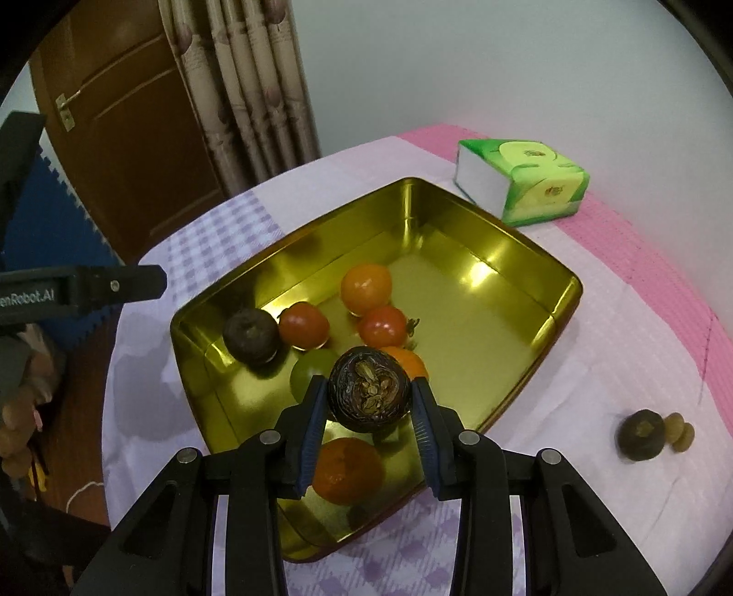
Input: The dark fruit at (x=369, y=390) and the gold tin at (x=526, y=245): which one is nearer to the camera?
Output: The dark fruit.
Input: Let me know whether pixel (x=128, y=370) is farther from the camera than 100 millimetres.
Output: Yes.
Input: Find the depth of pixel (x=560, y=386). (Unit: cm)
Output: About 16.2 centimetres.
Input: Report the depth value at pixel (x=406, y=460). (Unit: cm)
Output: About 14.9 centimetres.
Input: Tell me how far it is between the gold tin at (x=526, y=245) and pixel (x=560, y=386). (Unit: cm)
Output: About 10.5 centimetres.
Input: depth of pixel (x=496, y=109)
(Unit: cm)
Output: About 35.5 centimetres.
